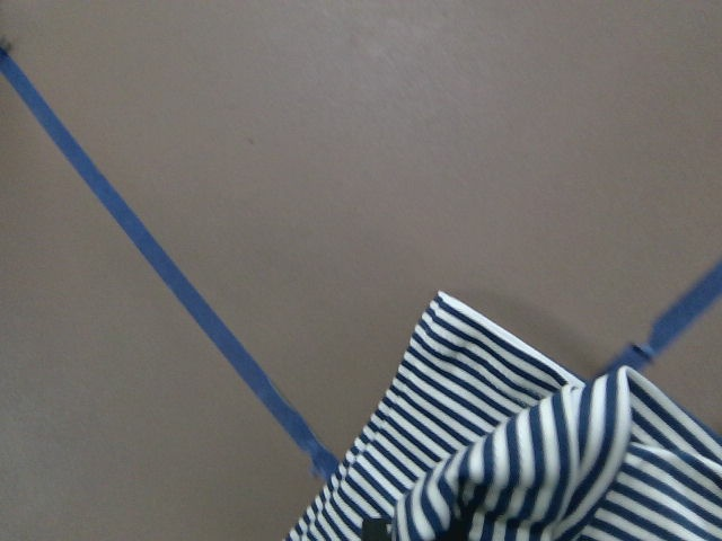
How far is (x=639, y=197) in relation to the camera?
21.0 cm

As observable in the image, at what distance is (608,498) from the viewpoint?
192mm

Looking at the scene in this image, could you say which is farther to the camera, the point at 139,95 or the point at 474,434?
the point at 139,95

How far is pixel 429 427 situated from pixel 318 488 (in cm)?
5.5

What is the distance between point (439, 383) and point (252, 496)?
9.8cm

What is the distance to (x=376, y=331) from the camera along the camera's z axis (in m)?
0.228

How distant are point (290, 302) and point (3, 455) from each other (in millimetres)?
172

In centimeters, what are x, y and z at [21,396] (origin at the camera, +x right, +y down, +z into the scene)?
(-17.5, 6.6, 26.8)

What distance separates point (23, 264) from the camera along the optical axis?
0.915ft

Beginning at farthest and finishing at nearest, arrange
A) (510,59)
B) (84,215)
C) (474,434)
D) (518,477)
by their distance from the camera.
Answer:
(84,215), (510,59), (474,434), (518,477)

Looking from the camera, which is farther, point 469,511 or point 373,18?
point 373,18

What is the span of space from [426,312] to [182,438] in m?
0.128

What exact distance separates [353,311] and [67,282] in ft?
0.510

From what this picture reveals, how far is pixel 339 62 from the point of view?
25.2 centimetres

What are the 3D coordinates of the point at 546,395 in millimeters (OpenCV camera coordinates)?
(72, 49, 204)

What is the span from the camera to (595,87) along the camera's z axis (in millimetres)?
221

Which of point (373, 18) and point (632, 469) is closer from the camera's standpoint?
point (632, 469)

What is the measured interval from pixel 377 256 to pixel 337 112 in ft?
0.240

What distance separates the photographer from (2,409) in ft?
0.883

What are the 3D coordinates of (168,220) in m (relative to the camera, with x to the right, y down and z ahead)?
(-0.097, -0.024, 0.262)

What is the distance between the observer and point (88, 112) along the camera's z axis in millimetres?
282

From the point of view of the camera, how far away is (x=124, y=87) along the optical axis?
279mm

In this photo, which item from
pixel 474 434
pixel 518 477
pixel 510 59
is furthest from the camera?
pixel 510 59
